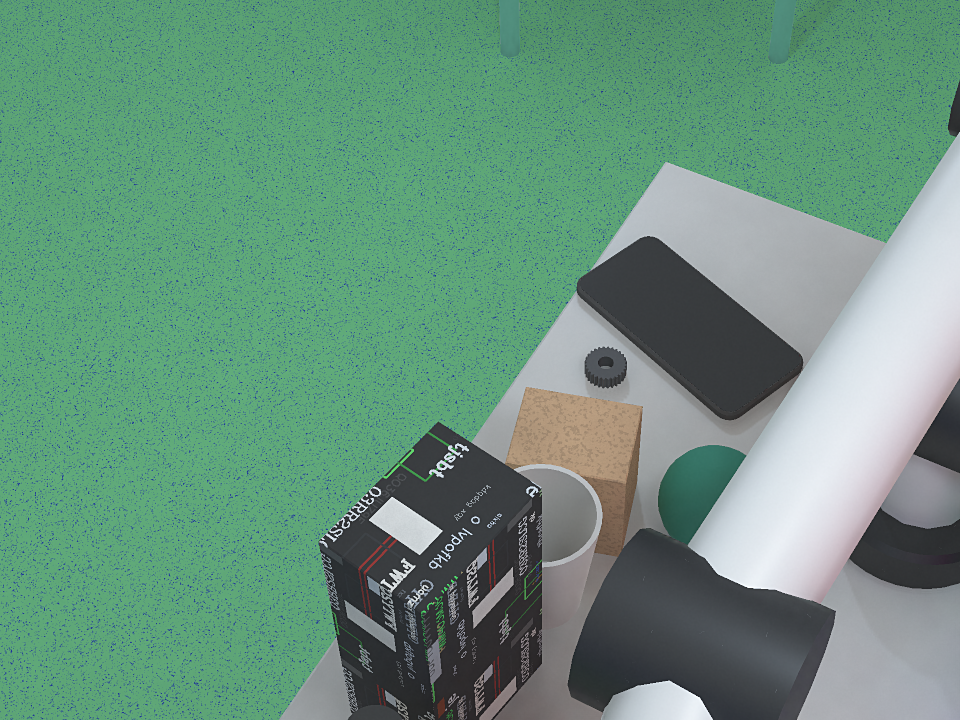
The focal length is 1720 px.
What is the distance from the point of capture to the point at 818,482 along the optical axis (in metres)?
0.75

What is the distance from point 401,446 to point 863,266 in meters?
0.94

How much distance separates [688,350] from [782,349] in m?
0.06

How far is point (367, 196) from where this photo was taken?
2.29m

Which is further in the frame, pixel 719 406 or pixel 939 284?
pixel 719 406

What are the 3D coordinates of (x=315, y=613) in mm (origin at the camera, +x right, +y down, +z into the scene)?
(-182, 280, 1900)

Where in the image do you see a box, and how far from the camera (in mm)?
(439,584), 823 mm

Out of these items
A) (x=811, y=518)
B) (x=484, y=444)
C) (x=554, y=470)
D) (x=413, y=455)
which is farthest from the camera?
(x=484, y=444)

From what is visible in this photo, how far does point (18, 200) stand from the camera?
7.569 ft

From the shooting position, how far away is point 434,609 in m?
0.82

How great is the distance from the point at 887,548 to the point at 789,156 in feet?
4.53

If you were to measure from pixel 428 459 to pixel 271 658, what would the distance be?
3.459 ft

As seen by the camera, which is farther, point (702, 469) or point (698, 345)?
point (698, 345)

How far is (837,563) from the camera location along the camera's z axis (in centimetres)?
75.6

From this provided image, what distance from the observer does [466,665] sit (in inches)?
35.30

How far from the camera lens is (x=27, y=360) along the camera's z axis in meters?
2.13

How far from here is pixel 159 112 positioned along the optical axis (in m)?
2.40

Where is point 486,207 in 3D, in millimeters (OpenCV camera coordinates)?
(9, -201, 2274)
